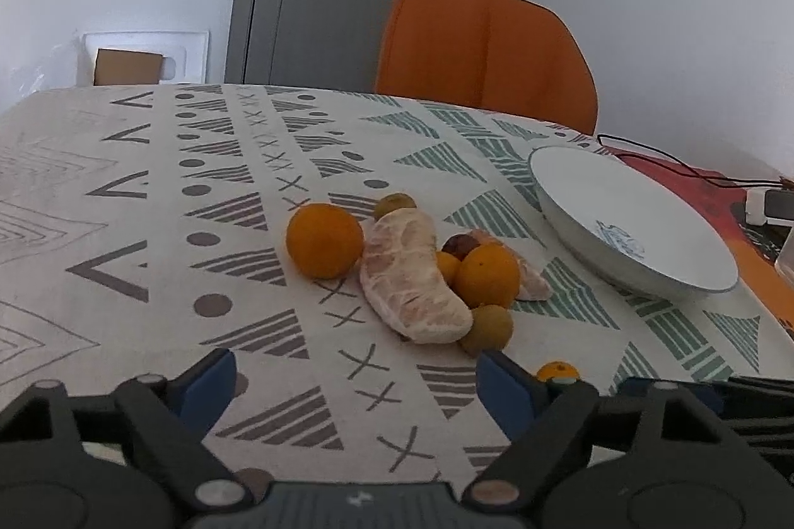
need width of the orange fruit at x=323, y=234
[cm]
approx. 4.0 cm
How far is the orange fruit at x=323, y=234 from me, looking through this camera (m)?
approx. 0.234 m
